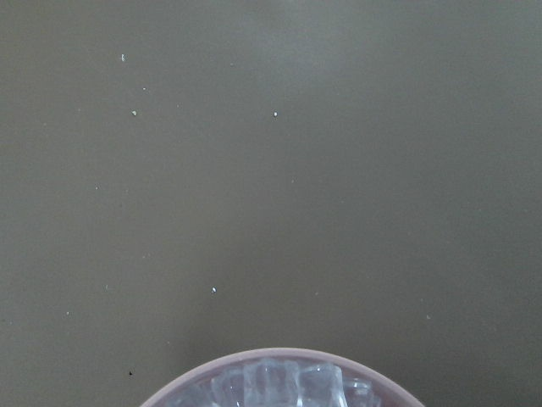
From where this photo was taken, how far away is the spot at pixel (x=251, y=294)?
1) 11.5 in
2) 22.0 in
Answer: 1)
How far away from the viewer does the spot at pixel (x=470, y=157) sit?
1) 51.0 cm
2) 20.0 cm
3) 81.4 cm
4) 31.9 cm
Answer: 4)
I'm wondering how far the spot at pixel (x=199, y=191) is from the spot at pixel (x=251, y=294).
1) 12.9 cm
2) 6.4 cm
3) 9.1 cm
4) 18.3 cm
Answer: 3)
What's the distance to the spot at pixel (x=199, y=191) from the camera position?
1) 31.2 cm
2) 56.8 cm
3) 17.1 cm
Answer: 1)
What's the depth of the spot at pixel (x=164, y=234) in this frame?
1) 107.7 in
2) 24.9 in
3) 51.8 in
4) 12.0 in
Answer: 4)
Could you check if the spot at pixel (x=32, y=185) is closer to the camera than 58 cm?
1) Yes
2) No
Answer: 1)
